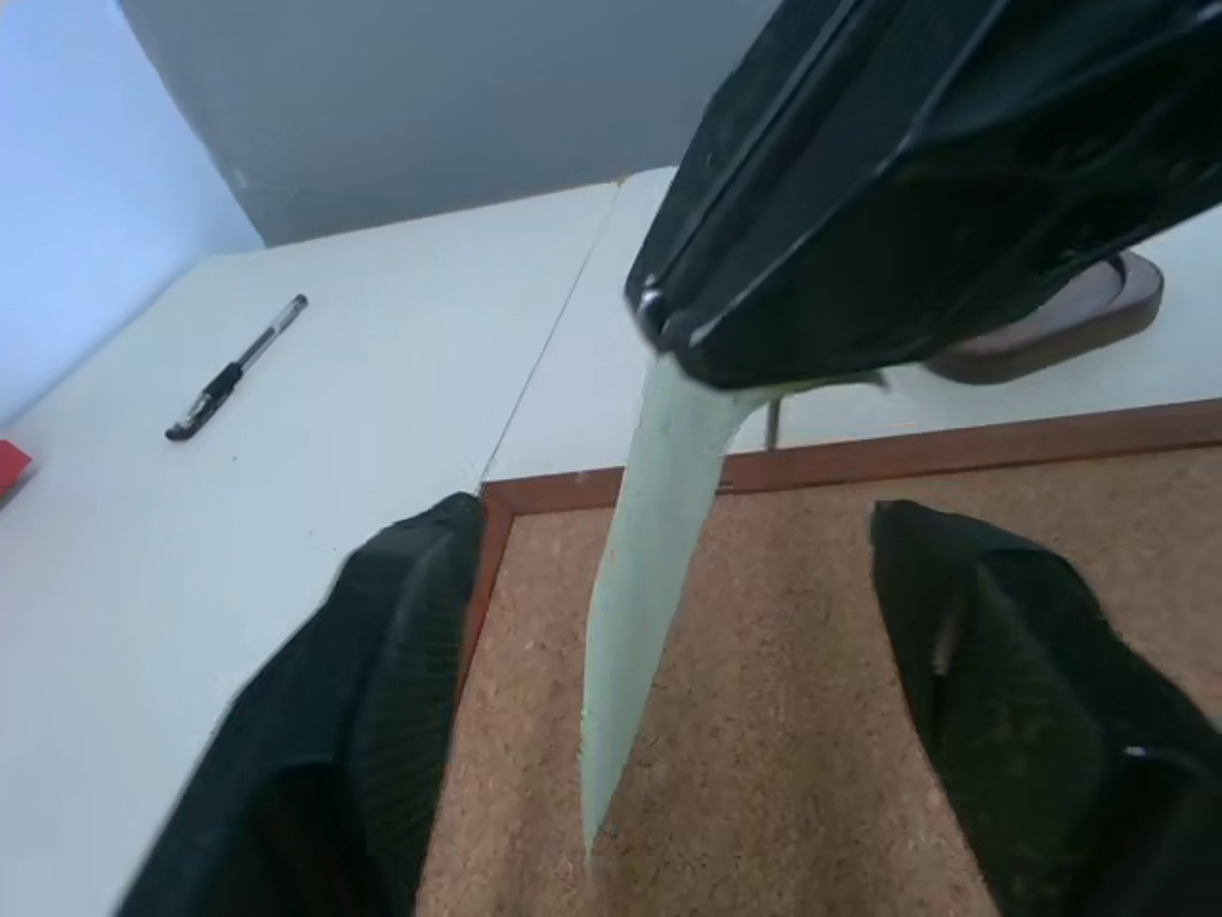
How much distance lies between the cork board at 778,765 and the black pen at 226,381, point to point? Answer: Looks like 41.0 centimeters.
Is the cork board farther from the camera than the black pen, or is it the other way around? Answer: I think the black pen.
